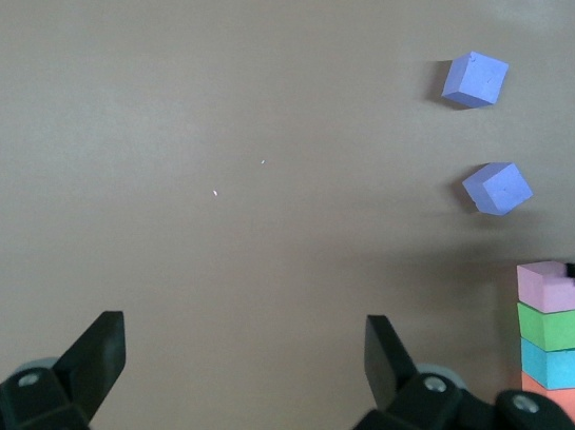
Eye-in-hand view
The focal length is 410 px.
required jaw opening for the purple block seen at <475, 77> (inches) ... 3
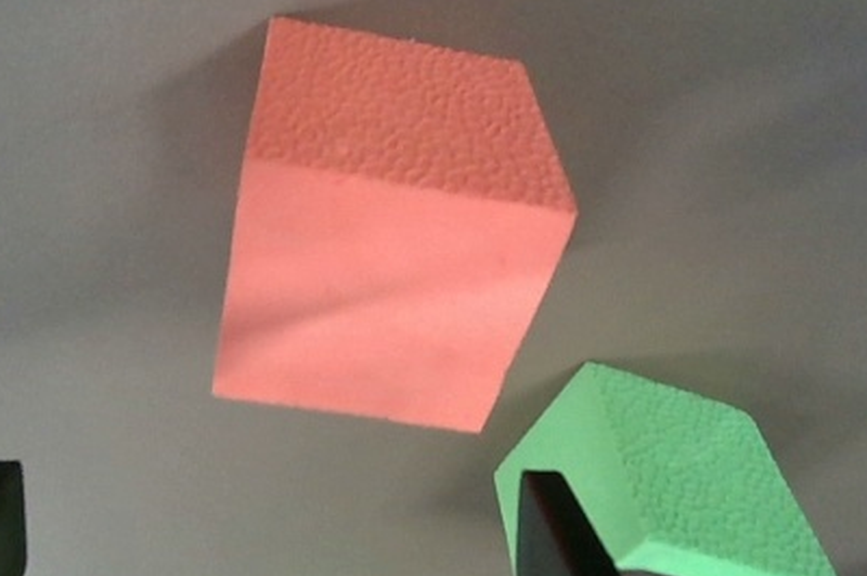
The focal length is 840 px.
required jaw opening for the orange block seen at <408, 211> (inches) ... 2
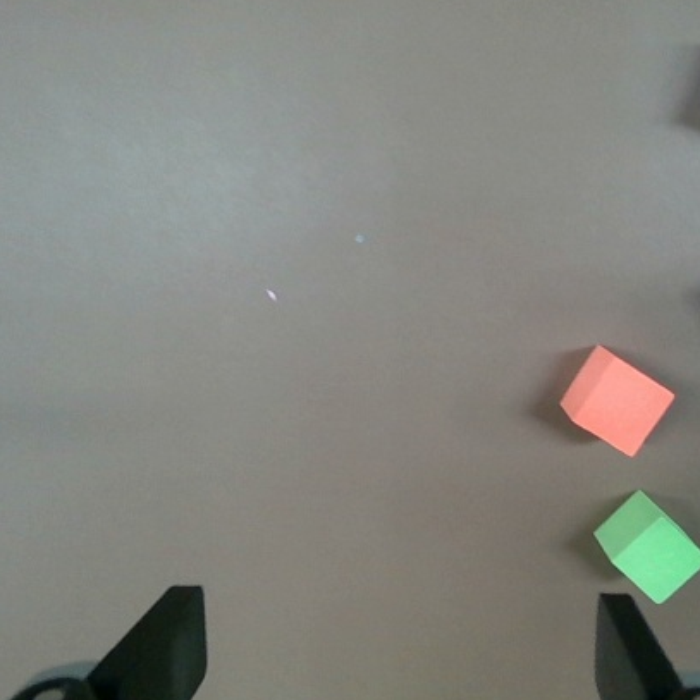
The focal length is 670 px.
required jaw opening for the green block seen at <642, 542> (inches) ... 3
